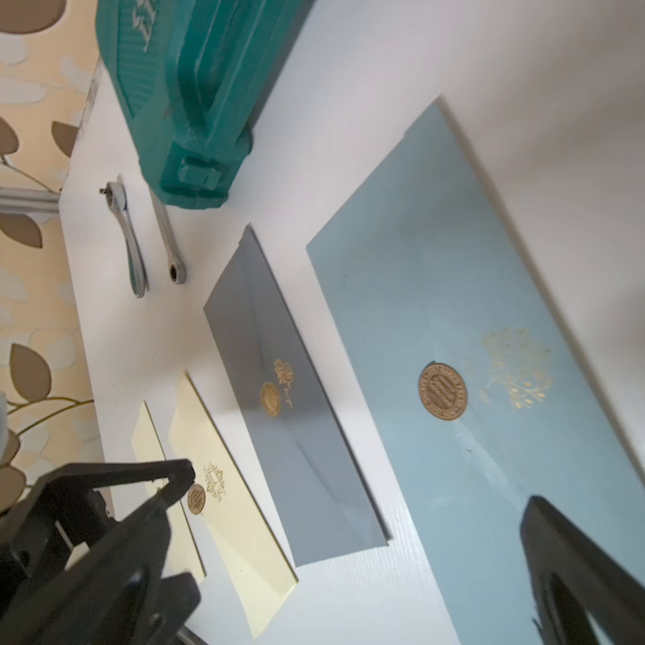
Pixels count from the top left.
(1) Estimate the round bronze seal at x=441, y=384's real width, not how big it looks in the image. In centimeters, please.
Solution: 2 cm, roughly.
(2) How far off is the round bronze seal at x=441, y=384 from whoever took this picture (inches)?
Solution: The camera is 7 in from the round bronze seal at x=441, y=384.
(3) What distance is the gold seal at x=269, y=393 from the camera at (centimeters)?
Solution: 28 cm from the camera.
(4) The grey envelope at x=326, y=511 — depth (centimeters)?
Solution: That's 25 cm.
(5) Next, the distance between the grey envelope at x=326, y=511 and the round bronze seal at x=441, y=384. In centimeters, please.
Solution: About 13 cm apart.
